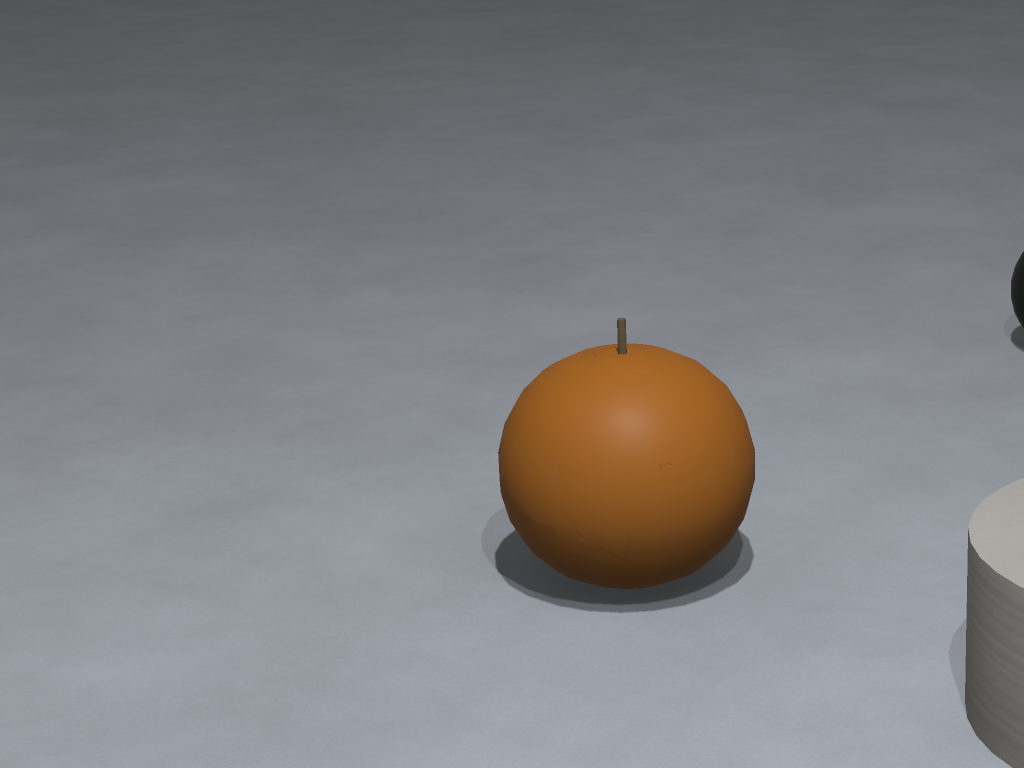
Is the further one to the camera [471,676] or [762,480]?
[762,480]

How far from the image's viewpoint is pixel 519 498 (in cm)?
63.9

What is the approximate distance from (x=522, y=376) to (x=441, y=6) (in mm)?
853

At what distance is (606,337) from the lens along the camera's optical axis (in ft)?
2.90

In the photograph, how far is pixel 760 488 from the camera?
0.73 meters

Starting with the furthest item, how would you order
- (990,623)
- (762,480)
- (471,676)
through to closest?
(762,480) → (471,676) → (990,623)

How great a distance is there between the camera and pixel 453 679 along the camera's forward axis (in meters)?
0.61

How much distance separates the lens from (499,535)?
70.1 cm

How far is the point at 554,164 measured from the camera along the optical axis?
1165 millimetres

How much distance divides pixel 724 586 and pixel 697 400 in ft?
0.20

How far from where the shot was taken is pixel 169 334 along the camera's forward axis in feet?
3.01

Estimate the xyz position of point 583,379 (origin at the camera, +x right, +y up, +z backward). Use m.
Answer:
(0.020, 0.001, -0.635)

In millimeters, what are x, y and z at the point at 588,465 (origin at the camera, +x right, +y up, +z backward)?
(21, -22, -622)

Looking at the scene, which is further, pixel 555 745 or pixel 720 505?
pixel 720 505

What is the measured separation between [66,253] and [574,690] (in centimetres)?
51.7

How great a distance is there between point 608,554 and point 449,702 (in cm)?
6.6

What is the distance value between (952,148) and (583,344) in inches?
14.05

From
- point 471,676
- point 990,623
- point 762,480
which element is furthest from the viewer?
point 762,480

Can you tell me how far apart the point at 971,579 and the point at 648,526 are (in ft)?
0.33

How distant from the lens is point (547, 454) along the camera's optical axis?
629mm

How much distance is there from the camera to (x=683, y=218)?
105.1 centimetres

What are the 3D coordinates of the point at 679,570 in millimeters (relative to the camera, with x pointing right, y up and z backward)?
(47, -52, -639)
